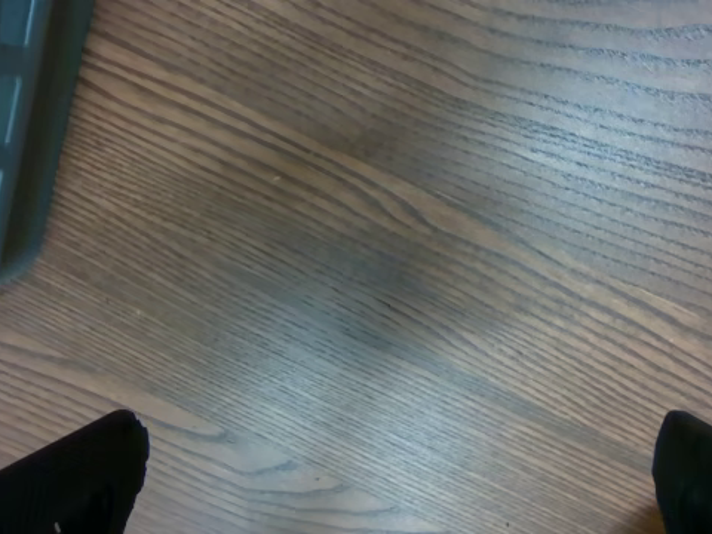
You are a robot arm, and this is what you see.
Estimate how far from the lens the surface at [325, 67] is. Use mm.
Looks like 207 millimeters.
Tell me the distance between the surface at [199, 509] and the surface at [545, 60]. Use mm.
About 299 millimeters apart.
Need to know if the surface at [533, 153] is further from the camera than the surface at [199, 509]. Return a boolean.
false
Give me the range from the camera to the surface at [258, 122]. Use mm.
It's roughly 219 millimeters from the lens.
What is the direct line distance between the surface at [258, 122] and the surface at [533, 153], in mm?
That's roughly 121 millimeters.
